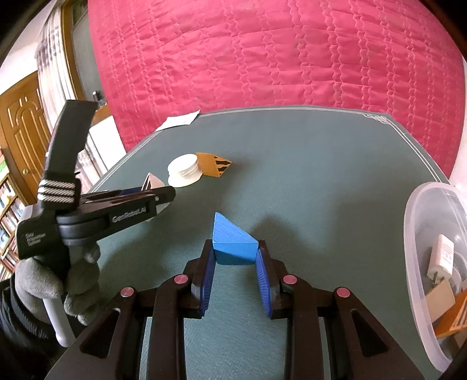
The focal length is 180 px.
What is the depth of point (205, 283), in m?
0.08
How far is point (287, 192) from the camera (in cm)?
21.1
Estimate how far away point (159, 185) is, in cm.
20.9
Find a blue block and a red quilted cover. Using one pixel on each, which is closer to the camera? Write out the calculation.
Blue block: pixel (234, 247), depth ≈ 10.7 cm
Red quilted cover: pixel (167, 57), depth ≈ 48.4 cm
Compare the depths: 10.7 < 48.4
Closer to the camera: blue block
